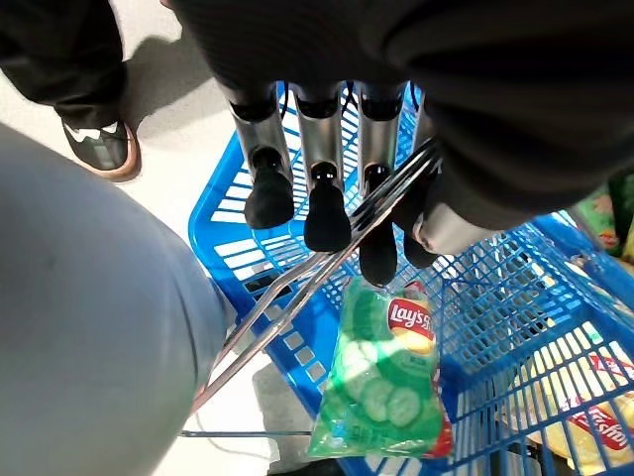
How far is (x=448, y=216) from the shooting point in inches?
3.55

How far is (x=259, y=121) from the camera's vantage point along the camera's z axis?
0.11 meters

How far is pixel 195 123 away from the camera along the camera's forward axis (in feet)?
2.37

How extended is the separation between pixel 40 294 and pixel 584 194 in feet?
0.54

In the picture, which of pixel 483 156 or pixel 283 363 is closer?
pixel 483 156

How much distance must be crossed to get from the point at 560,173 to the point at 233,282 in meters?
0.28

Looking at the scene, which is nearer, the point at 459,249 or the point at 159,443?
the point at 459,249

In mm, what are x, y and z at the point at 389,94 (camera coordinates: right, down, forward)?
(23, -57, 110)

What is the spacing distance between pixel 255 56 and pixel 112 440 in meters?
0.16

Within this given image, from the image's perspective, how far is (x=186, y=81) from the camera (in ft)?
2.31

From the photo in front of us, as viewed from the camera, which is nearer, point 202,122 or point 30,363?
point 30,363

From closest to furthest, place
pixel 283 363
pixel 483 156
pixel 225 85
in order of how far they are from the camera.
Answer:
pixel 483 156 → pixel 225 85 → pixel 283 363

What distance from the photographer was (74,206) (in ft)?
0.45

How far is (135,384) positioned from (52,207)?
0.08m

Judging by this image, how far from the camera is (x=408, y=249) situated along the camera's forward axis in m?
0.14

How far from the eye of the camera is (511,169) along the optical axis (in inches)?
2.39

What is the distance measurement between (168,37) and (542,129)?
0.87m

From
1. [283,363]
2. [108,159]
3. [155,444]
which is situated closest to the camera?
[155,444]

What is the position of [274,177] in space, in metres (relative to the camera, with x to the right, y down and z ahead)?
(-0.019, -0.031, 0.120)

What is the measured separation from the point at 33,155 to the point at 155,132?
2.281 feet

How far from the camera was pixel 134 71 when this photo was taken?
2.278 feet

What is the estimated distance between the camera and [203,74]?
70.4cm

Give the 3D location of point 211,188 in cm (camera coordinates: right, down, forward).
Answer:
(-10.1, -6.0, 28.0)
